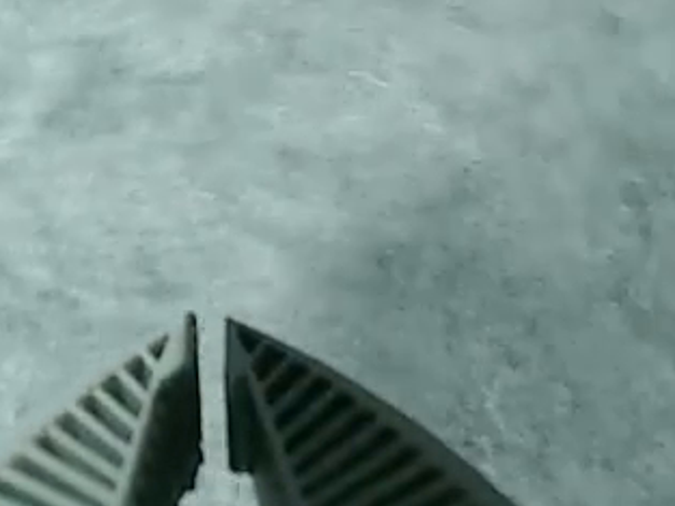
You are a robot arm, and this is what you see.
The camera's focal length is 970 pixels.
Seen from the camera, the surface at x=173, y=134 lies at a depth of 18.1 cm.
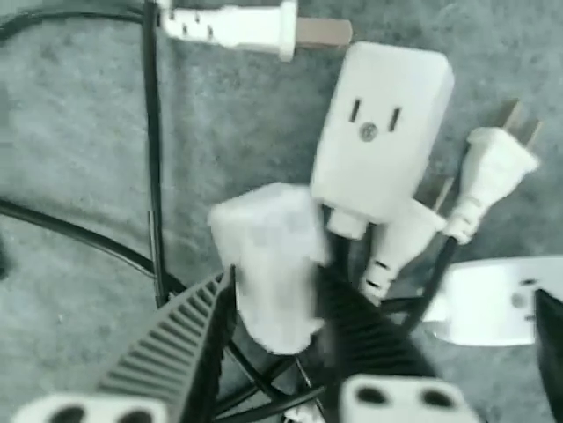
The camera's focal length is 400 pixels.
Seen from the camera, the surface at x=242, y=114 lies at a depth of 12.9 cm.
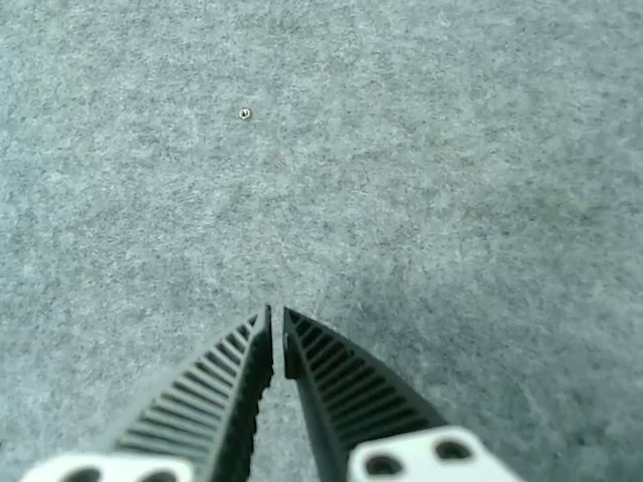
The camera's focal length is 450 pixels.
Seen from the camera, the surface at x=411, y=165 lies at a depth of 19.6 cm.
